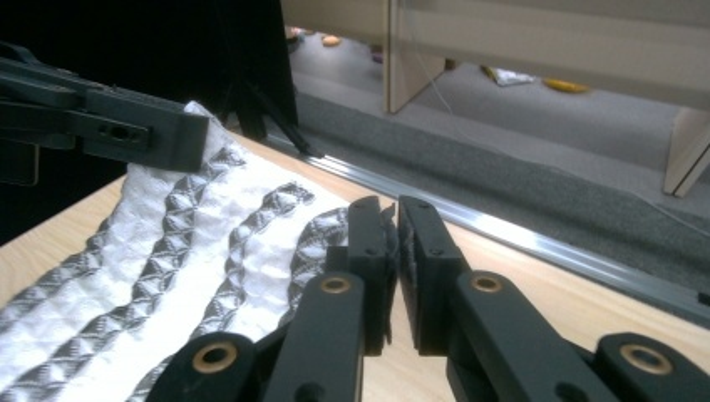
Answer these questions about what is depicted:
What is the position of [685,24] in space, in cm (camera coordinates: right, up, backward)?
(93.3, 50.0, -101.8)

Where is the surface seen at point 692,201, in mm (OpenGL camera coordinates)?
(1154, 2, -1228)

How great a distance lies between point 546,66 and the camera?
50.51 inches

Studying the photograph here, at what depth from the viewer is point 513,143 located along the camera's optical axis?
154.5 centimetres

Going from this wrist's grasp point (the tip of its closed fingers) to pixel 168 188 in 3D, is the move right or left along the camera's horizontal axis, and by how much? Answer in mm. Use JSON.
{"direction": "left", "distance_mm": 88}

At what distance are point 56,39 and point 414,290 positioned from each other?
118.5 centimetres

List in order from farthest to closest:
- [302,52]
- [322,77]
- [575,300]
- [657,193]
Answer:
[302,52], [322,77], [657,193], [575,300]

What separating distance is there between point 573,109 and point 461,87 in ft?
1.77

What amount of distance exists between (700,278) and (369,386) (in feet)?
3.98

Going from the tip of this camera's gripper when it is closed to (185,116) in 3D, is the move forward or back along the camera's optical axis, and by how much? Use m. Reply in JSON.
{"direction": "forward", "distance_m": 0.023}

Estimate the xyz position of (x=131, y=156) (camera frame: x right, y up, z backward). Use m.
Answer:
(-0.084, 0.017, -0.136)

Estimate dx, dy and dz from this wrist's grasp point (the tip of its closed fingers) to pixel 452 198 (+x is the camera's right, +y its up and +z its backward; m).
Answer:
(0.358, 0.022, -1.226)

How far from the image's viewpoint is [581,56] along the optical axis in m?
1.20

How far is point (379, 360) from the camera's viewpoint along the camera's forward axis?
0.32 m

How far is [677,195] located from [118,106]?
5.392ft

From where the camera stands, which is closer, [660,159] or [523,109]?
[660,159]

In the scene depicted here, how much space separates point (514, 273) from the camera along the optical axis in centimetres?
37.1

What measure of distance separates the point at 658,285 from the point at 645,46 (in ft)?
2.34

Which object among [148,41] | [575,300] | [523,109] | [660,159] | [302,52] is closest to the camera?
[575,300]

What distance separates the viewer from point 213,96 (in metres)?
1.40

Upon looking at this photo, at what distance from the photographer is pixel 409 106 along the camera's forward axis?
1.81 m

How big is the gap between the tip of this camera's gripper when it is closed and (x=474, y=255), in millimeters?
308

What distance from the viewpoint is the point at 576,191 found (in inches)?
51.65

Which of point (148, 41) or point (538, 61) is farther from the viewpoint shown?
point (538, 61)

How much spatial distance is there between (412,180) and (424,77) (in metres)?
0.70

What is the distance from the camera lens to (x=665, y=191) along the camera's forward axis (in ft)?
4.19

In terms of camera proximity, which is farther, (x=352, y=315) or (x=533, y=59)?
(x=533, y=59)
